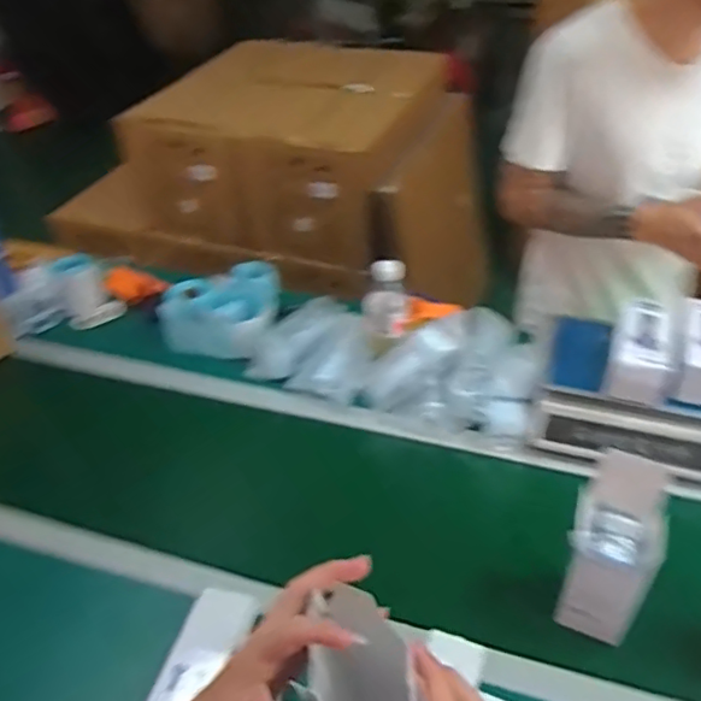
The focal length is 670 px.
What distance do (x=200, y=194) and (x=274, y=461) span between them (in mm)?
1123

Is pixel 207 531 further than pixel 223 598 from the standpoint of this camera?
Yes

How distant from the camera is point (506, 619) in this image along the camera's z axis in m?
1.18

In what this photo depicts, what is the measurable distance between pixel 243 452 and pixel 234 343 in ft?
0.67

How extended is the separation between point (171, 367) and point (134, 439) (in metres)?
0.15

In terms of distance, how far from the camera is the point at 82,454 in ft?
4.02

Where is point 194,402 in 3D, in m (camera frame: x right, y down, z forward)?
(-0.286, 0.096, 1.230)

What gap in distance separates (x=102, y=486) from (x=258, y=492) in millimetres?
284

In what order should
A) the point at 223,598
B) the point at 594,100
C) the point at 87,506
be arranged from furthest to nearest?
the point at 87,506, the point at 594,100, the point at 223,598

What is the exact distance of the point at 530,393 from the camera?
3.393 ft

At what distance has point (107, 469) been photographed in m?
1.23

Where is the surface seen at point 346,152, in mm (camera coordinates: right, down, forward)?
(-11, -525, 1776)

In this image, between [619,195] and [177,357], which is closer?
[619,195]

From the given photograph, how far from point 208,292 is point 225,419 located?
0.849ft

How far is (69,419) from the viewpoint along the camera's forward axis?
1235 mm

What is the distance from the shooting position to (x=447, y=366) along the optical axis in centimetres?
108.9

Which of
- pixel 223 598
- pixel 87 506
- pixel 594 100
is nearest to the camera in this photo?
pixel 223 598

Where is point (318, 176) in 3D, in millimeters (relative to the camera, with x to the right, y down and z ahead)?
(-86, -468, 1802)

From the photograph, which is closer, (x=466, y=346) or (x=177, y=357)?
(x=466, y=346)

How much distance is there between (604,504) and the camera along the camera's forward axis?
30.13 inches

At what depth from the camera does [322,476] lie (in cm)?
128.7

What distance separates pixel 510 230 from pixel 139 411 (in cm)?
181.2

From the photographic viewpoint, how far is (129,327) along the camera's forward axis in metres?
1.37
